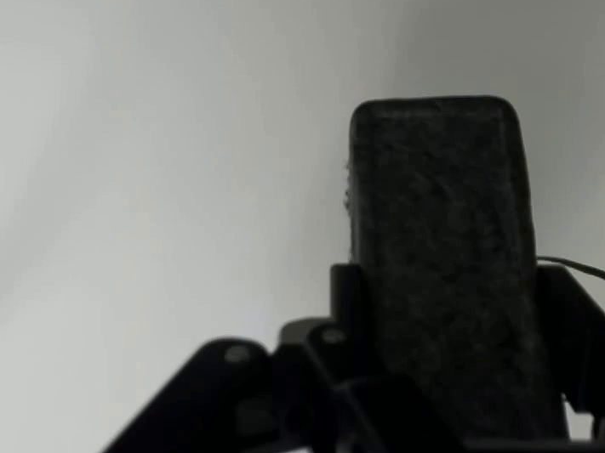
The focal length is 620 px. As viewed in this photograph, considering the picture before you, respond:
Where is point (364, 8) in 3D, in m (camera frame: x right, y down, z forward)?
(0.040, -0.140, 0.401)

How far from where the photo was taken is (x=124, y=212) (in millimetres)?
336

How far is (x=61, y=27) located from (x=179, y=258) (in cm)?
16.4

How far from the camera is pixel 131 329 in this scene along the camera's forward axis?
1.024 ft

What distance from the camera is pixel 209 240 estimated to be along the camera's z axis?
33.2 centimetres

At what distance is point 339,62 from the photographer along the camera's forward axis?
1.246 ft

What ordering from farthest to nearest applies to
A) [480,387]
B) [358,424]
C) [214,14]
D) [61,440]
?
[214,14] → [61,440] → [480,387] → [358,424]

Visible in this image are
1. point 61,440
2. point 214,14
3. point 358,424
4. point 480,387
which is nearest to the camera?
point 358,424

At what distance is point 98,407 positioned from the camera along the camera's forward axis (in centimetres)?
29.9

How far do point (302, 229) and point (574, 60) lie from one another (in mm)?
219

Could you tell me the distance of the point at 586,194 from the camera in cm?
35.6

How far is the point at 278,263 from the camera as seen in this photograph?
32.9 cm

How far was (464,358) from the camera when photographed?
144 mm

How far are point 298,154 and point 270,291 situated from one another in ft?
0.271

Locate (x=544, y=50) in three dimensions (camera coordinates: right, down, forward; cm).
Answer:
(15.8, -11.5, 40.2)

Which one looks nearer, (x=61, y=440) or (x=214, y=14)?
(x=61, y=440)

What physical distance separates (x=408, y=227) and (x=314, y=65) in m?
0.242

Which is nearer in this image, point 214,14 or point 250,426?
point 250,426

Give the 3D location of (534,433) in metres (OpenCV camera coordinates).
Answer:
(0.052, 0.046, 0.137)

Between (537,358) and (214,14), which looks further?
(214,14)

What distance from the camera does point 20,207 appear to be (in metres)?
0.334

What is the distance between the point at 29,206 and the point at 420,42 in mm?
249

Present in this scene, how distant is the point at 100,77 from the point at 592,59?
309mm
